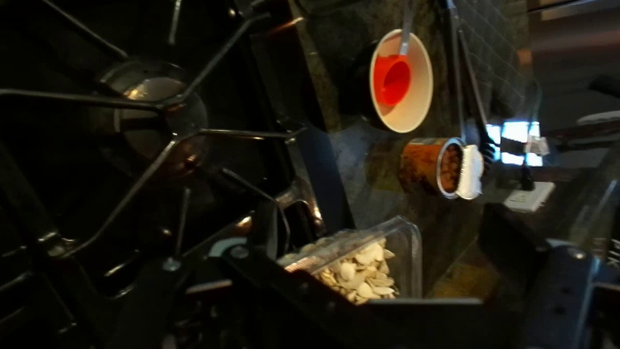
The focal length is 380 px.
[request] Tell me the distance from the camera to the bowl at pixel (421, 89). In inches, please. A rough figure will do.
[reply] Close to 18 inches.
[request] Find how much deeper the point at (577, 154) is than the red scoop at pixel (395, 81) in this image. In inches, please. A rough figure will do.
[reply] Roughly 16 inches.
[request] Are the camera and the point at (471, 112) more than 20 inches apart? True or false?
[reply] true
